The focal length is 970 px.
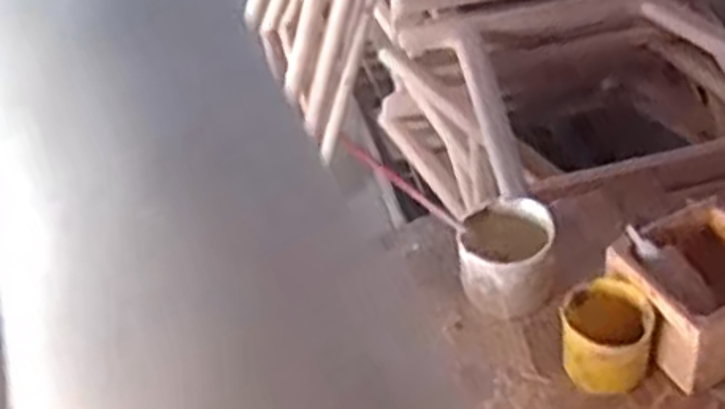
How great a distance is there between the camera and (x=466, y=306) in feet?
2.935

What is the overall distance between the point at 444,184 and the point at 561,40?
42.3 cm

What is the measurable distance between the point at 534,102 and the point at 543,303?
1252 mm

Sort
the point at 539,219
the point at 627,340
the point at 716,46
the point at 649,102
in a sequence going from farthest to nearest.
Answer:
the point at 649,102 → the point at 716,46 → the point at 539,219 → the point at 627,340

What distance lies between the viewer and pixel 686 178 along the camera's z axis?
5.319 feet

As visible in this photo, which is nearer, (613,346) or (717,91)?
(613,346)

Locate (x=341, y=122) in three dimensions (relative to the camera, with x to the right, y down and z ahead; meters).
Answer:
(-0.045, -0.173, 2.050)

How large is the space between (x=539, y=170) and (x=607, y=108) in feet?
1.661

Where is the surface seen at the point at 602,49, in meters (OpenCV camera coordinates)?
(0.479, -0.308, 1.922)

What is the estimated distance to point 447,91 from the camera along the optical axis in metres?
1.808

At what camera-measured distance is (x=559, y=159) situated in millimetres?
2102

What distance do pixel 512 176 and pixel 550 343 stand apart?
2.309 ft

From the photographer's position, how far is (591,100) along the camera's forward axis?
1996 millimetres

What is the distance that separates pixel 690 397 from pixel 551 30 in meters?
1.290

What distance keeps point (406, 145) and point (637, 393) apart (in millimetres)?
1147

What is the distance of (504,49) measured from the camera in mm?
2020

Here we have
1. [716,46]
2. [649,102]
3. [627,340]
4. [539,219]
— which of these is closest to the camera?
[627,340]

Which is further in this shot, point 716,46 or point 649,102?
point 649,102

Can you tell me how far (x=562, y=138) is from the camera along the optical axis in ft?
6.816

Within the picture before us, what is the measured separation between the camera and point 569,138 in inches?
81.46

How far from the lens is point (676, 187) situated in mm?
1636

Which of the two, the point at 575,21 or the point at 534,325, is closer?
the point at 534,325

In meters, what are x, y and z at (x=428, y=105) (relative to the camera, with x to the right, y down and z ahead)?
(0.122, -0.183, 1.788)
